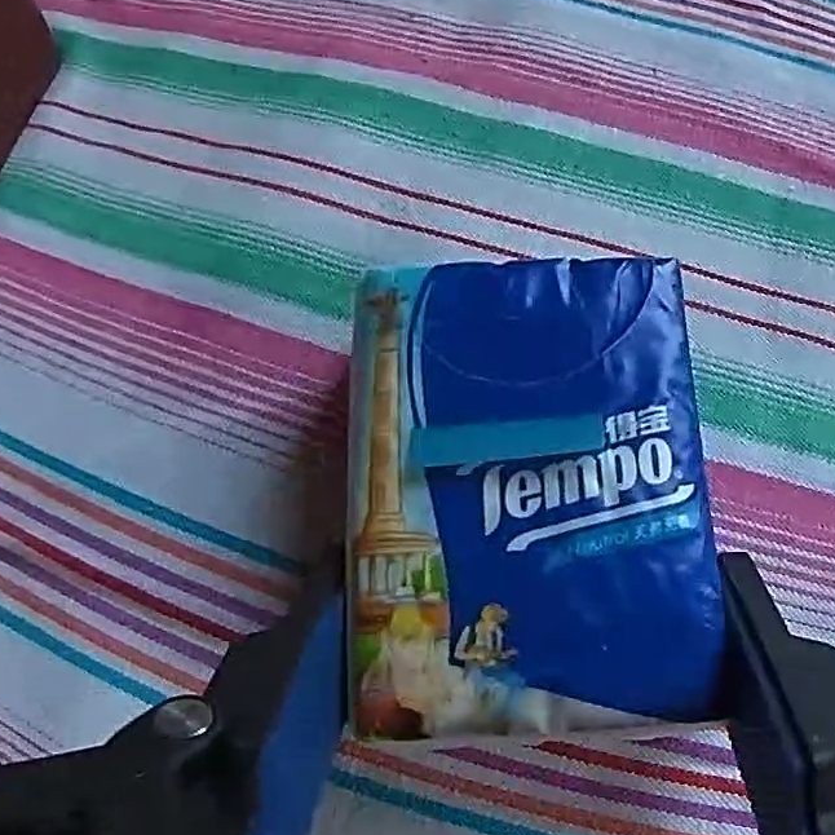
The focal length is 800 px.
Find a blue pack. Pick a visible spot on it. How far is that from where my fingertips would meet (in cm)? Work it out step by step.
Where the fingertips would meet: pixel (538, 577), depth ≈ 12.9 cm
Blue pack: pixel (528, 535), depth ≈ 10.3 cm
Forward = object depth - fingertip depth = 10.3 - 12.9 = -2.6 cm
Right of the fingertips ≈ -0.2 cm
Down from the fingertips ≈ -1.3 cm
Straight-line distance = √(forward² + right² + down²) = √((-2.6)² + (-0.2)² + (-1.3)²) = 2.9 cm
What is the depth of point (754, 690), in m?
0.089
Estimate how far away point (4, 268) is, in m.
0.148
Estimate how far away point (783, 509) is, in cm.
13.5
